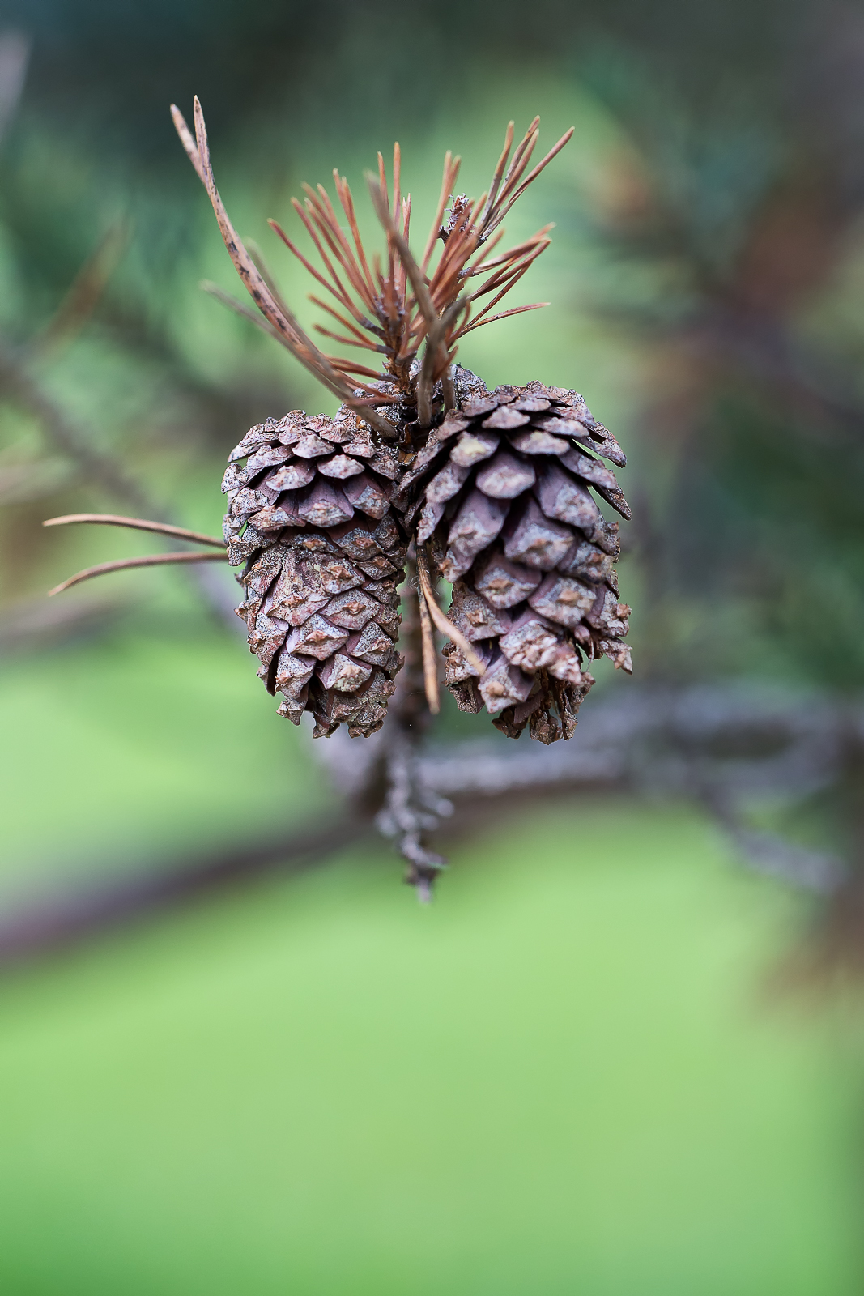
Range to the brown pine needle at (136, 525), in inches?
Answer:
about 7.2 inches
